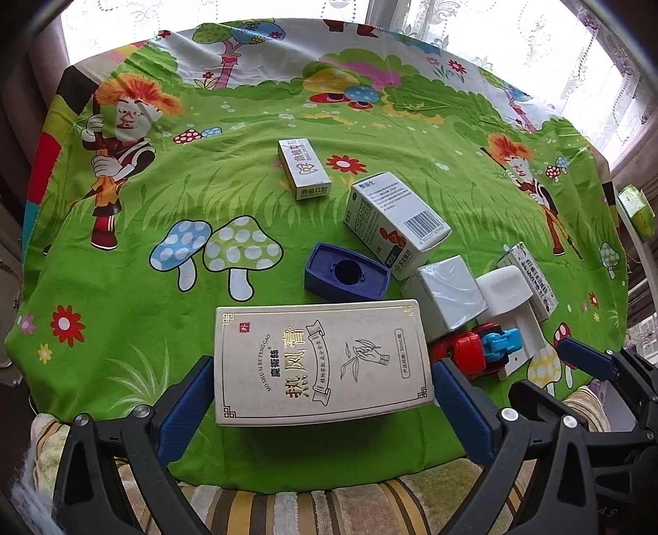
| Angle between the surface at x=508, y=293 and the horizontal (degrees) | 3 deg |
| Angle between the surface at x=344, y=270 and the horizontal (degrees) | 12 deg |
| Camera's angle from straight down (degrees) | 31 deg |
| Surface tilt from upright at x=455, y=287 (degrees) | 88 deg |
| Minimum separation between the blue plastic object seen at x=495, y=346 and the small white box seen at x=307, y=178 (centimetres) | 15.8 centimeters |
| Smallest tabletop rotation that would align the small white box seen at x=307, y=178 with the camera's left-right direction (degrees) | 72 deg |
